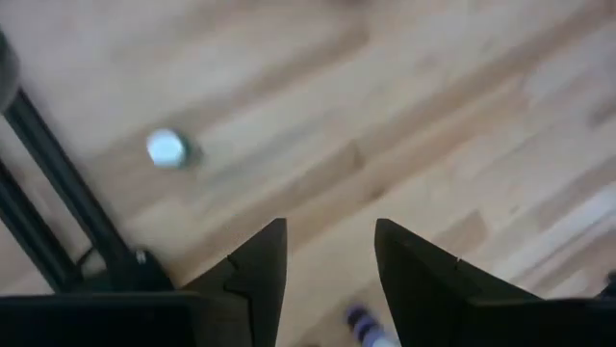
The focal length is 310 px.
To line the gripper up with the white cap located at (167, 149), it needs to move 12.7 cm to the left.
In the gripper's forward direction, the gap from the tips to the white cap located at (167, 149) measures 15.0 cm.
